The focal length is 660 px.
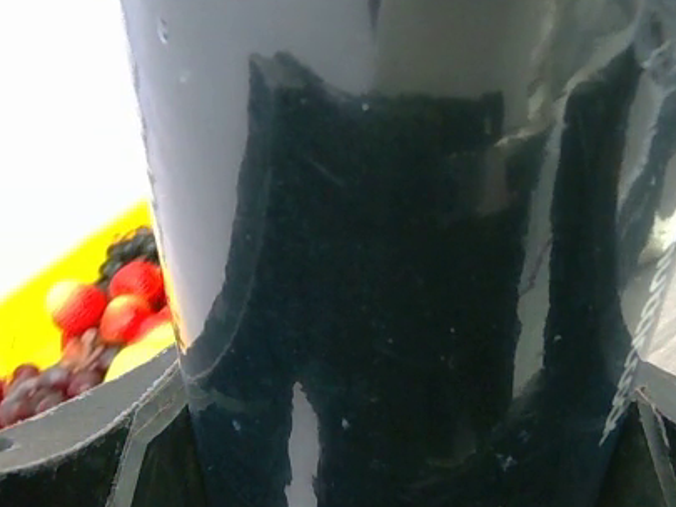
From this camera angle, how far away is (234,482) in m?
0.091

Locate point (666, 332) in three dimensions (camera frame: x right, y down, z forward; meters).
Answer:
(0.182, 0.044, 0.344)

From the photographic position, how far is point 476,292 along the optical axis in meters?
0.063

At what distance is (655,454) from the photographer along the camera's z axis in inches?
3.03

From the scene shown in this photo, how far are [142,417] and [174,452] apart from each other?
0.033 feet

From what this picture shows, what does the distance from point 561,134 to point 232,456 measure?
0.059 metres

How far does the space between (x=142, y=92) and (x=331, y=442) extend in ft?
0.140

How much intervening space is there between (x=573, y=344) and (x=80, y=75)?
668 mm

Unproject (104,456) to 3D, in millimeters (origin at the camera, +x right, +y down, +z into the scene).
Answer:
(-26, 23, 78)

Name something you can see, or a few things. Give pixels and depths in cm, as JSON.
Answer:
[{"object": "tube", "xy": [431, 175], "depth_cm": 5.6}]

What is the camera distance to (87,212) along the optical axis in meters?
0.730

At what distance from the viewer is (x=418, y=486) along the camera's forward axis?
76mm

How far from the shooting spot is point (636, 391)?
89 millimetres

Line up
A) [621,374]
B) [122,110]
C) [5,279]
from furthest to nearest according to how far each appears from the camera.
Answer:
1. [5,279]
2. [122,110]
3. [621,374]

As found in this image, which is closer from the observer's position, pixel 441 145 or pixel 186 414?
pixel 441 145

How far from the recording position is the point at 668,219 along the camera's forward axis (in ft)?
0.214

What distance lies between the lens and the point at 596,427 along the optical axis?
8.0 centimetres

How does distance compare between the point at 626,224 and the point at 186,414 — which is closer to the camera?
the point at 626,224
